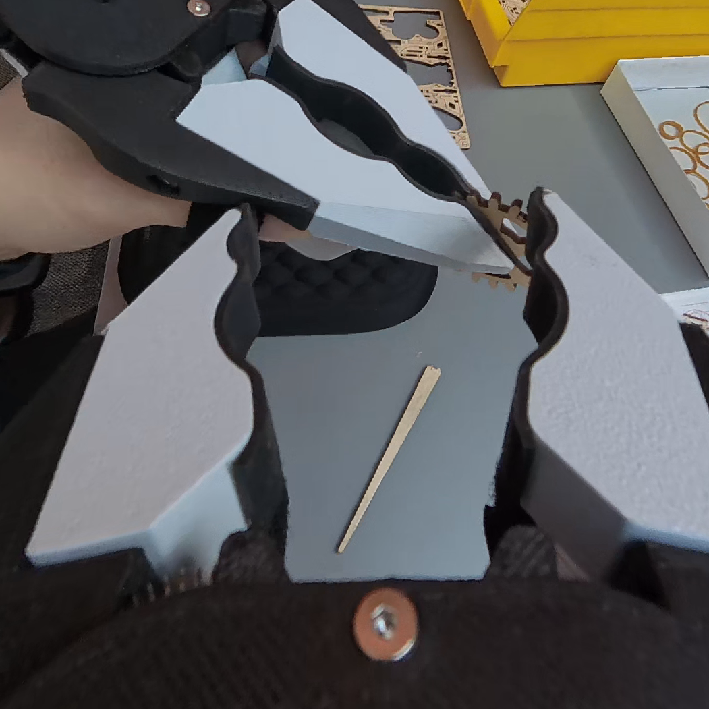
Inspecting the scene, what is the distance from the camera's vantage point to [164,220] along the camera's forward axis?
0.17 m

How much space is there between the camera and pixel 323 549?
11.09 inches

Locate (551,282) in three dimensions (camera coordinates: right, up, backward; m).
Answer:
(0.037, 0.014, -0.098)

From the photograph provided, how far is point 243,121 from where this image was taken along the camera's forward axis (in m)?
0.13

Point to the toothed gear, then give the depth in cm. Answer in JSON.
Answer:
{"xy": [498, 210], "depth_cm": 14.9}

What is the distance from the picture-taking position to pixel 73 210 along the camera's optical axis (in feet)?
0.57

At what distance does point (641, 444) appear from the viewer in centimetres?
7.2

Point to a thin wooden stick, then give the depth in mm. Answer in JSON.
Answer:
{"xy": [388, 461], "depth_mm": 294}

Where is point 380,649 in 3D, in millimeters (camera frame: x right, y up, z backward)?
(3, -27, -59)

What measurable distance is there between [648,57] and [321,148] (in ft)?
1.32

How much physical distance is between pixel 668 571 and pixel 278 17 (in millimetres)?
157

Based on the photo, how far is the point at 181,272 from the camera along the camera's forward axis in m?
0.10

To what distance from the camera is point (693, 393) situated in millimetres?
78

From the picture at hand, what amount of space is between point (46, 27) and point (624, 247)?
13.82 inches

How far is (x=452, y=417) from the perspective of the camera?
30.8 centimetres
